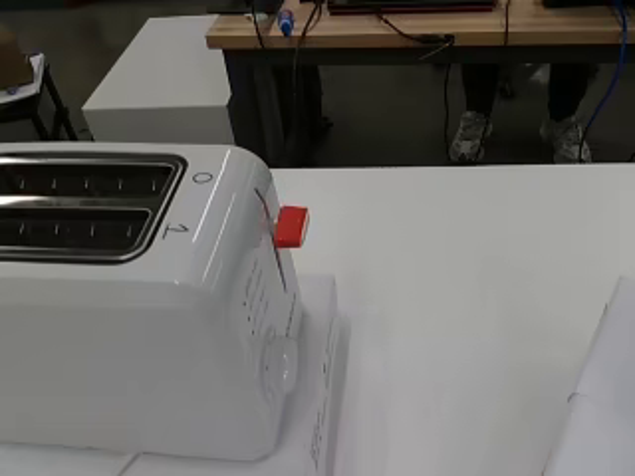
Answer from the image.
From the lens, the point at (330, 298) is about 55.5 centimetres away.
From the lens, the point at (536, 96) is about 235.7 centimetres away.
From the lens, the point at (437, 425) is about 51.3 centimetres away.
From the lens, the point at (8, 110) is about 189.8 centimetres away.
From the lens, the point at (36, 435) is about 46.1 centimetres away.
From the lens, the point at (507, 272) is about 63.2 centimetres away.
